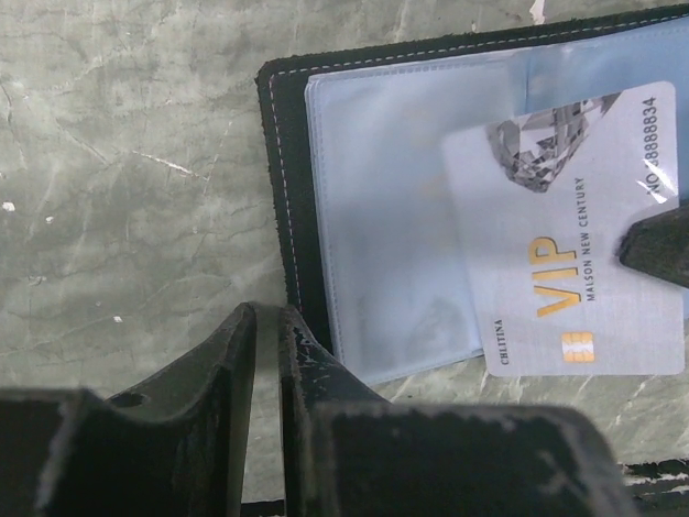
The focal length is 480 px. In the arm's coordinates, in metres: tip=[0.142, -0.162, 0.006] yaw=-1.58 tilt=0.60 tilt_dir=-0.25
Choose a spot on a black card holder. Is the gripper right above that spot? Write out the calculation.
Black card holder: pixel (285, 74)
Where the gripper would land: (265, 307)
Gap right in the image ≈ 0.004 m
Gap up in the image ≈ 0.070 m
Image right, in the arm's axes = (cos(yaw), sin(yaw)) = (cos(-1.58), sin(-1.58)) = (-0.009, -1.000)
Image up, in the arm's axes = (-sin(yaw), cos(yaw)) = (1.000, -0.009)
Move = gap right * image right + gap up * image up = 0.004 * (-0.009, -1.000) + 0.070 * (1.000, -0.009) = (0.070, -0.005) m
New position = tip + move = (0.142, -0.162) + (0.070, -0.005) = (0.212, -0.167) m
Length of the move = sqrt(0.070^2 + (-0.005)^2) = 0.070 m
Lined up (within 0.02 m)? 0.070 >= 0.02, so no
